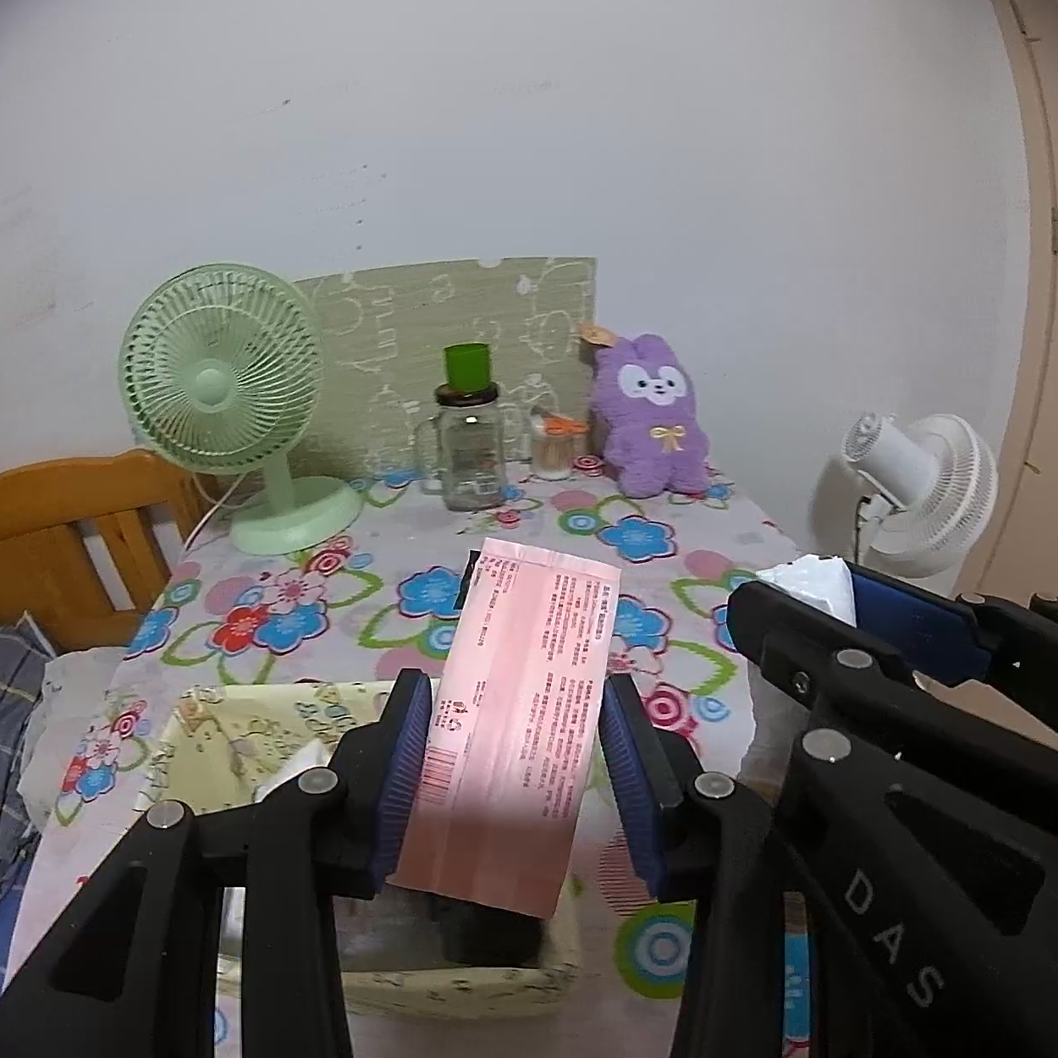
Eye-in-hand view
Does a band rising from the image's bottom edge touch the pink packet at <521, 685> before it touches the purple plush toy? yes
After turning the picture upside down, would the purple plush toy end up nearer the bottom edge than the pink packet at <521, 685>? yes
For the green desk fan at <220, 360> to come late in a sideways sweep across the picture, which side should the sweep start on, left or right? right
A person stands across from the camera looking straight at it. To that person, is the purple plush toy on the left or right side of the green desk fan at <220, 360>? left
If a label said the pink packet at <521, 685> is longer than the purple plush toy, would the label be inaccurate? yes
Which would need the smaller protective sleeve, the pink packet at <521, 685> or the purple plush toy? the pink packet
